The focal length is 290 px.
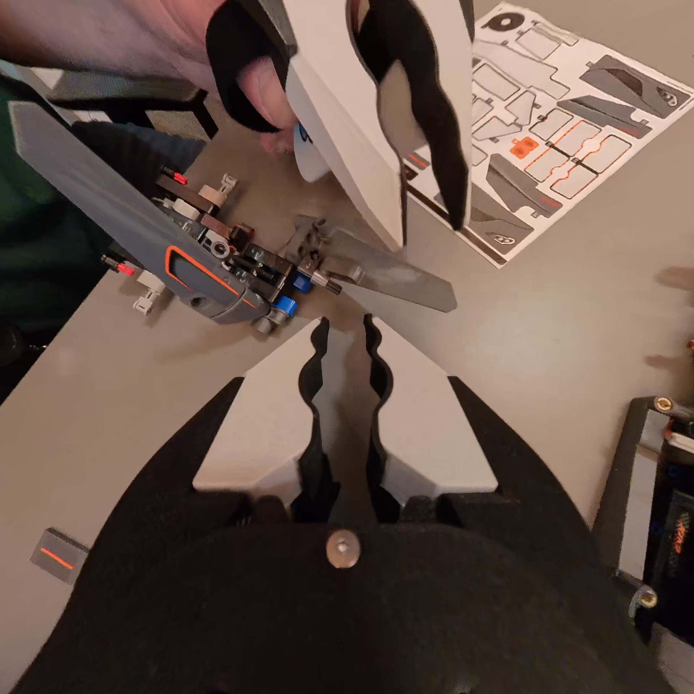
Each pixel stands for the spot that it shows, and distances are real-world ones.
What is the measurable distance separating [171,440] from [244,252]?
4.75 inches

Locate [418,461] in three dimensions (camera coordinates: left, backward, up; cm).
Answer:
(-1.7, -6.8, -2.7)

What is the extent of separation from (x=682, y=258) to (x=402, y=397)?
0.578ft

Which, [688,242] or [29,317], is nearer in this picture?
[688,242]

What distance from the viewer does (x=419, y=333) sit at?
0.16 m

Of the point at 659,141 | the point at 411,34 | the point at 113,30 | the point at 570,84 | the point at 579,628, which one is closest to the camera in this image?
the point at 579,628

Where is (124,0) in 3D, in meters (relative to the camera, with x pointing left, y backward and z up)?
(0.096, -0.126, 0.150)

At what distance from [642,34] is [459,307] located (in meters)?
0.22

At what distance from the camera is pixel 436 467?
2.64 inches

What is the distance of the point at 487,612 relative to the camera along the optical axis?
0.04 meters

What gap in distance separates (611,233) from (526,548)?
0.18 m

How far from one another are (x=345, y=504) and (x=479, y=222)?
0.563ft

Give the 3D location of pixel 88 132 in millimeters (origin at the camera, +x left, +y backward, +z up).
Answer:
(246, -277, 204)

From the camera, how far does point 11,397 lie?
18.9 cm

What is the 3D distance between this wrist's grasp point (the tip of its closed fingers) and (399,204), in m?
0.06

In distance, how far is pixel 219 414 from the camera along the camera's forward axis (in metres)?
0.08

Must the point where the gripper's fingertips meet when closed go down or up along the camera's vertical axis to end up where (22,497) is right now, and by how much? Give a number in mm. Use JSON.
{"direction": "down", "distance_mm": 102}

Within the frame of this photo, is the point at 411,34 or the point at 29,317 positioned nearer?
the point at 411,34

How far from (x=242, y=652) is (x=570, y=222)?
0.707ft

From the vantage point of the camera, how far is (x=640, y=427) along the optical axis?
0.404 ft

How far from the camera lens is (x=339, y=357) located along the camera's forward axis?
0.16m

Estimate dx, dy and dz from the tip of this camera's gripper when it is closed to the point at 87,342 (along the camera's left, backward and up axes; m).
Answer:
(0.171, -0.039, -0.012)

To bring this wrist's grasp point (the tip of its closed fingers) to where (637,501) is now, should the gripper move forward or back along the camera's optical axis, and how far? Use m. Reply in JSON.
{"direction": "back", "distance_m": 0.039}

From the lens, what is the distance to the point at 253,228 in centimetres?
19.0

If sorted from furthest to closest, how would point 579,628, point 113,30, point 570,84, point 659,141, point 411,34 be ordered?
point 570,84 → point 659,141 → point 113,30 → point 411,34 → point 579,628

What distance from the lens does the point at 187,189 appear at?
6.87 inches

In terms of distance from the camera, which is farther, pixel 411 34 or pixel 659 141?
pixel 659 141
